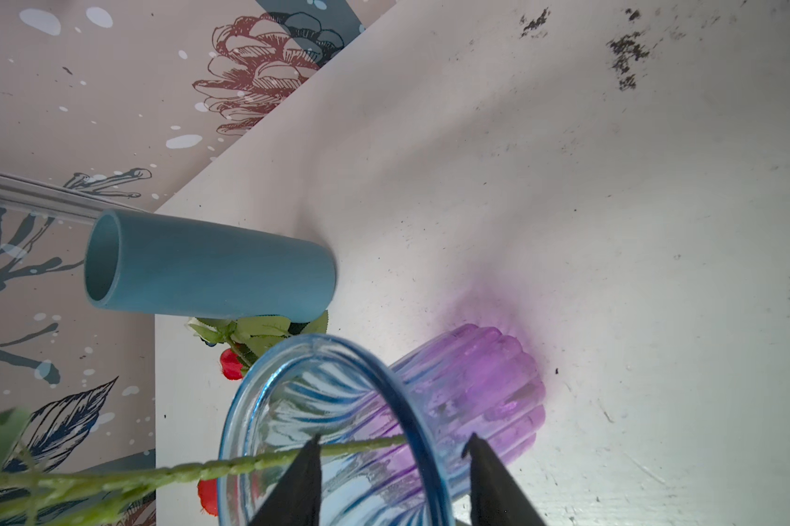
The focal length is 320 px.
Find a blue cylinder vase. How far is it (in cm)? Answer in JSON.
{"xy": [165, 265], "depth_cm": 24.1}
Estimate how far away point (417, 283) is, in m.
0.339
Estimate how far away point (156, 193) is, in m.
0.666
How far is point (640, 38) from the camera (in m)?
0.258
